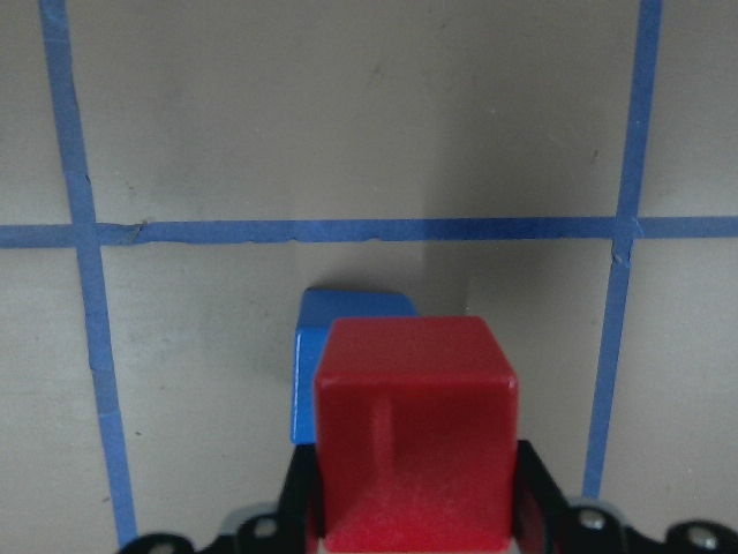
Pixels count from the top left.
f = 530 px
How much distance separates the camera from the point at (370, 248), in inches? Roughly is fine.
9 inches
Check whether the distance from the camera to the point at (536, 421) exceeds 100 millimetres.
yes
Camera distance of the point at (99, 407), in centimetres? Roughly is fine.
25 centimetres
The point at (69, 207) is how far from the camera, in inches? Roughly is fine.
9 inches
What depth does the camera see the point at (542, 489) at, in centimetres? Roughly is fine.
13 centimetres
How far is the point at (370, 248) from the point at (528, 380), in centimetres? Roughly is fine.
10 centimetres
